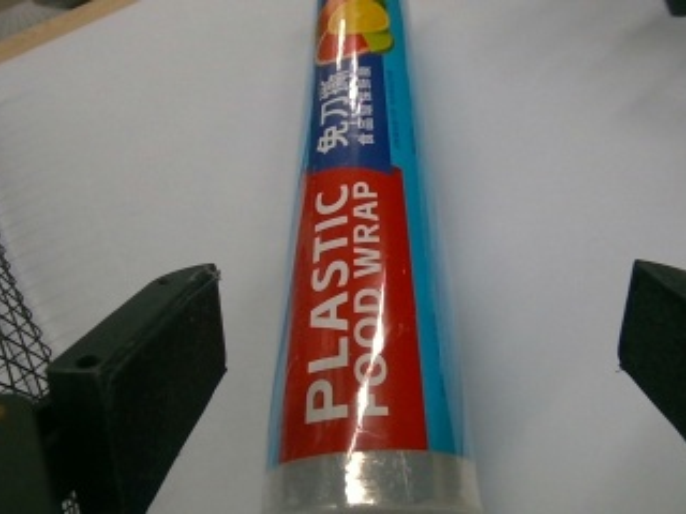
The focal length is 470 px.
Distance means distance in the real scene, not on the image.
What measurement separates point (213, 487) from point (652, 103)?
0.918 feet

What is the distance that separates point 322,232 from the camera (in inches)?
6.07

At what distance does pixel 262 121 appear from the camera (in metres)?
0.29

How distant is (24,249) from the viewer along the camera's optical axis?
256mm

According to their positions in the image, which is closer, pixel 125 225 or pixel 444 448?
pixel 444 448

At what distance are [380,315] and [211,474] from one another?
0.09 metres

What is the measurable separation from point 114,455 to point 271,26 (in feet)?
1.14

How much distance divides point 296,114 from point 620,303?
0.20m

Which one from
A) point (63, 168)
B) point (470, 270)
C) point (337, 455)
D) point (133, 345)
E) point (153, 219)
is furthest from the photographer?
point (63, 168)

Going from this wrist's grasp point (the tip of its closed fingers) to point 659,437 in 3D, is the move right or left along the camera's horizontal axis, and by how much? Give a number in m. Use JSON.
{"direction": "right", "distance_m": 0.090}

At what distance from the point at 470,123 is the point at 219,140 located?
14.7 centimetres

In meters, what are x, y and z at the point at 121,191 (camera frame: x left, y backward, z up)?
(0.124, -0.271, 0.037)

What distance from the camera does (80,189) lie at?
0.910 ft

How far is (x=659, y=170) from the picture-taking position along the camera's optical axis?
21.4 cm

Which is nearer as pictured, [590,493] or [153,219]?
[590,493]

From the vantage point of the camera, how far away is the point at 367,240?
0.486 feet

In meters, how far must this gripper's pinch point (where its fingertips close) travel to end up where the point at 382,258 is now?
0.03

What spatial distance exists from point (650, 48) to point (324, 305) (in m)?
0.27

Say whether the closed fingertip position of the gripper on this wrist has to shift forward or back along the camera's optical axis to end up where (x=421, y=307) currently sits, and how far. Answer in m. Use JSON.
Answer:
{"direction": "forward", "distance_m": 0.025}

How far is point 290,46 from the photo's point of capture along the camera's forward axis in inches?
13.01

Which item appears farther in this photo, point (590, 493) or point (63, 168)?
point (63, 168)

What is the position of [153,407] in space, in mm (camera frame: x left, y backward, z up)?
(29, -73, -23)

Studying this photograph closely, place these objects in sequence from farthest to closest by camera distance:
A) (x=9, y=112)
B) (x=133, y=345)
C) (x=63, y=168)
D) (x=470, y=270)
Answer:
(x=9, y=112), (x=63, y=168), (x=470, y=270), (x=133, y=345)

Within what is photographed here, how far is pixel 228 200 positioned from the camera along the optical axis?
0.828 ft

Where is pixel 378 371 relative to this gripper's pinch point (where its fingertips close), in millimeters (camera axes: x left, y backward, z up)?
(7, -12, -23)

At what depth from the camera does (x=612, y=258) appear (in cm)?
19.2

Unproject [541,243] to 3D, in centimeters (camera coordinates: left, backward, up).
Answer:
(-8.9, -20.3, 0.6)
